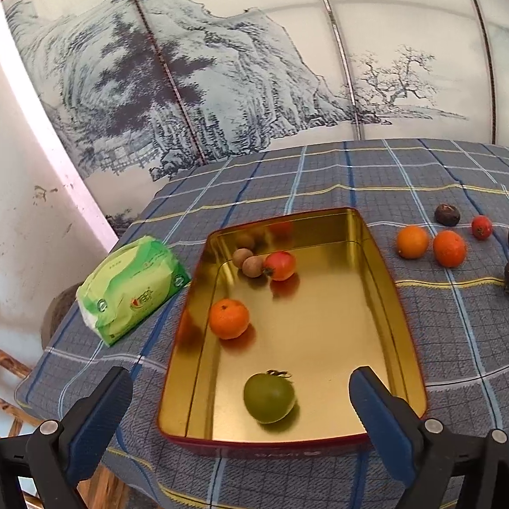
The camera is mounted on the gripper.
Prompt: If you measured from the camera, would the red tomato near [280, 266] or the gold tin be closer?
Response: I'd say the gold tin.

Prompt: The green tomato near [269, 397] width in cm?
Response: It's about 3.7 centimeters across.

Prompt: Tell me the distance from the viewpoint to the green tissue pack. [cm]
Response: I'd estimate 29.2 centimeters.

Prompt: Need the farther of the green tomato near [269, 397] and the painted screen from the camera.
Response: The painted screen, it's more distant.

